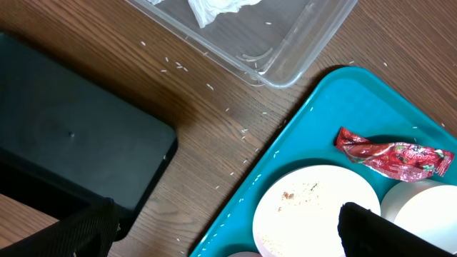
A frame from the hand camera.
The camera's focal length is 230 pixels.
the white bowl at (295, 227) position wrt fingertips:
0.10 m right; 0.22 m down; 0.18 m forward
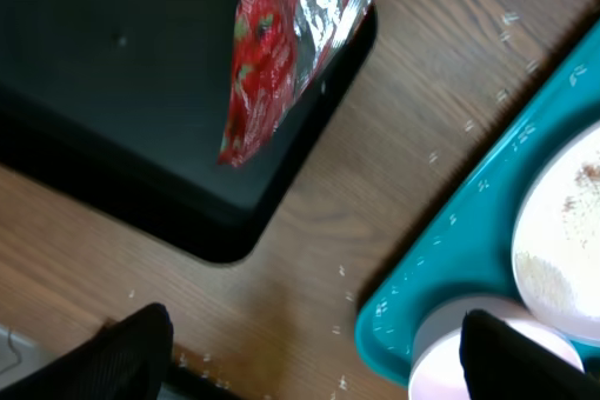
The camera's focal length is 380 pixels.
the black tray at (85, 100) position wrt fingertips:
0.15 m left; 0.02 m up; 0.18 m forward
